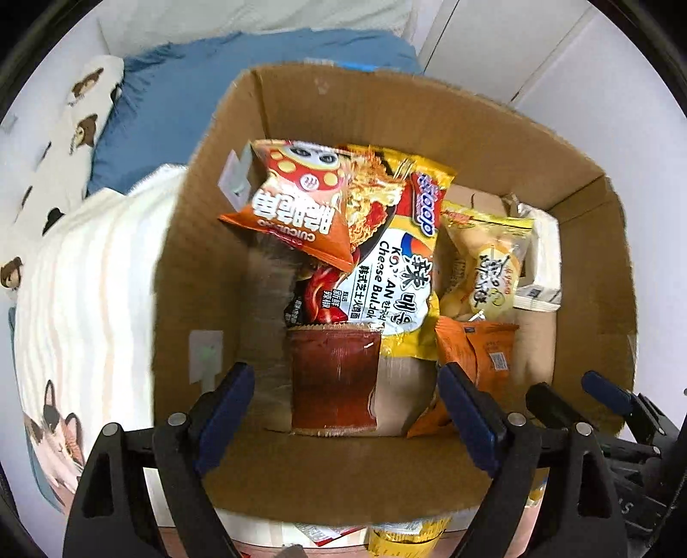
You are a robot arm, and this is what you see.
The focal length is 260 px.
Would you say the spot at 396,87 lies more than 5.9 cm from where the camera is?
yes
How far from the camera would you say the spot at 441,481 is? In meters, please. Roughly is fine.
0.12 m
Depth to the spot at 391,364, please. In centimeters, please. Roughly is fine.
20 cm
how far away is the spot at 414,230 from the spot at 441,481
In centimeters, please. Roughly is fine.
16 cm
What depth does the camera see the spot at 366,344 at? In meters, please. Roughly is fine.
0.17 m
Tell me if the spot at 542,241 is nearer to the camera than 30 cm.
yes
